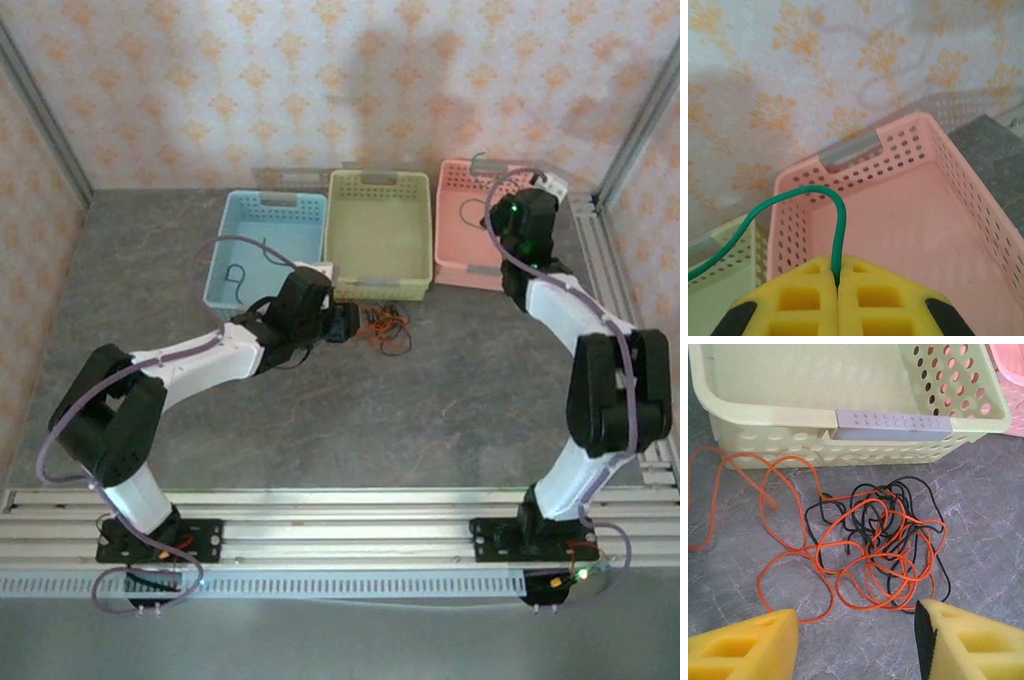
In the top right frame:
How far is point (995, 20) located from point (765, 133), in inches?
Roughly 11.9 in in a straight line.
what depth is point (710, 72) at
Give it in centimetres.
Looks like 26.3 cm.
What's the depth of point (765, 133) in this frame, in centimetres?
32.2 cm or so.
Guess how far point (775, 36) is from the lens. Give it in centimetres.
26.3 cm from the camera.
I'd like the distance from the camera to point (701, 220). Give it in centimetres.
About 36.9 cm from the camera.
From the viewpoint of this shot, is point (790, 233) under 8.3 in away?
No
